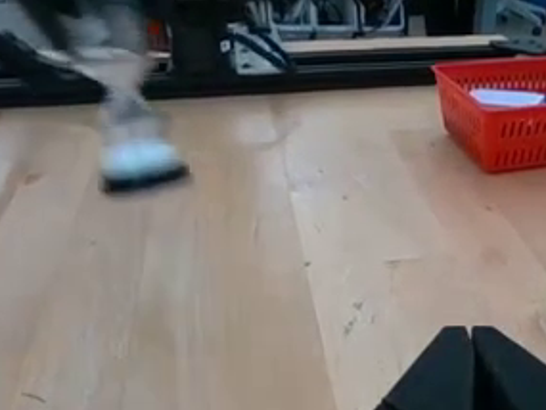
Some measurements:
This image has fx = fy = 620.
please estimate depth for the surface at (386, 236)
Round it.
About 15 inches

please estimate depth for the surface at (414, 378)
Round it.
About 3 inches

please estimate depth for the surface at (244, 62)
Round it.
About 26 inches

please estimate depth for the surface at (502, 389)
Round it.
About 3 inches

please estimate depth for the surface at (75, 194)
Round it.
About 19 inches

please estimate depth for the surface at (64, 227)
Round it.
About 17 inches

